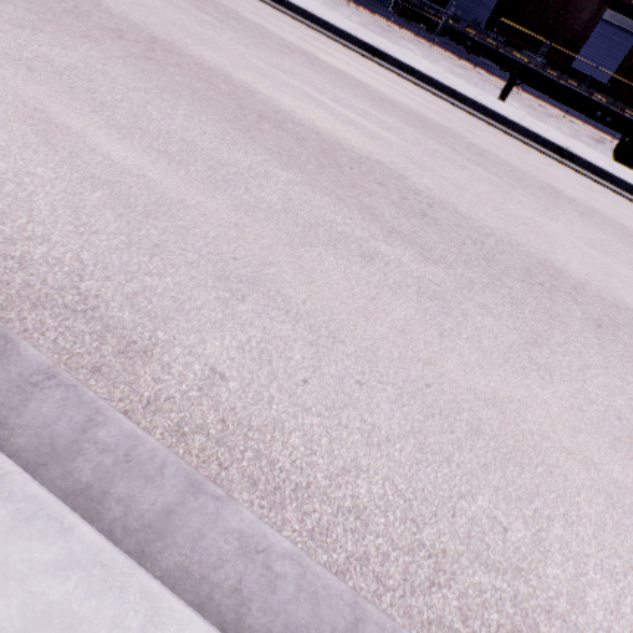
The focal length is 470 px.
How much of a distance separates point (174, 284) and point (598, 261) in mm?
5004

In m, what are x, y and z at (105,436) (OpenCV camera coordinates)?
(-0.67, 0.37, 1.60)

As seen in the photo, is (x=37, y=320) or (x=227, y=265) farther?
(x=227, y=265)

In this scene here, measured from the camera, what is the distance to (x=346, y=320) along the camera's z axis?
104 inches

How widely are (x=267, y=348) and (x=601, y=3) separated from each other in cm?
2504

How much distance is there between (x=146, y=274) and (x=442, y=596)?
71.9 inches

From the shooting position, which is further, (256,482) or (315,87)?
(315,87)

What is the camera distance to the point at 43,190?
2.52 meters

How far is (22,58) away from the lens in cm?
361

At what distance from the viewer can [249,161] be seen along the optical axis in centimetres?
375

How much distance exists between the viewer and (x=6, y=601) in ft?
3.44

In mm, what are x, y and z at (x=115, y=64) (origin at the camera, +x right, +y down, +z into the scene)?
(-1835, -2336, 4244)

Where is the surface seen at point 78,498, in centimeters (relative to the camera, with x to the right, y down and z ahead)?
(-67, 50, 145)

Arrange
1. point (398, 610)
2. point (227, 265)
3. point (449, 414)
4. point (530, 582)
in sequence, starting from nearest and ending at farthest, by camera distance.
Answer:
point (398, 610) < point (530, 582) < point (449, 414) < point (227, 265)

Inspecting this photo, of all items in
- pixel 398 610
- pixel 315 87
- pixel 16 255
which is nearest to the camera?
pixel 398 610

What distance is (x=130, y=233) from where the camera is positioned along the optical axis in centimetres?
252

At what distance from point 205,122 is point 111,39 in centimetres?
179

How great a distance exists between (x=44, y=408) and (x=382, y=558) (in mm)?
1225

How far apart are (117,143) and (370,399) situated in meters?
2.41

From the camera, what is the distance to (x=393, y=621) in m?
1.50

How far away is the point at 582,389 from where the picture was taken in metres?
3.03

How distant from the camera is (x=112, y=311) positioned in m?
2.09

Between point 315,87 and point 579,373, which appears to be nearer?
point 579,373
